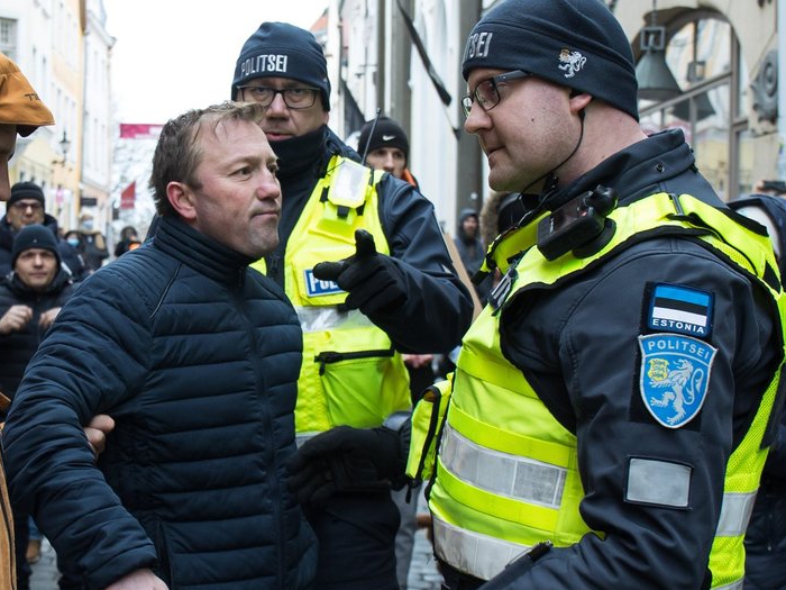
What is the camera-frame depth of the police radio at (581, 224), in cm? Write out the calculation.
Opposite edges: (536, 248), (617, 203)
Actual size across the view ≈ 15.5 cm
Apparent size = √((617 − 536)² + (248 − 203)²) = 93 px
Focal length ≈ 1320 px
Depth = focal length × actual size ÷ apparent size = 1320 × 15.5 ÷ 93 = 220.0 cm
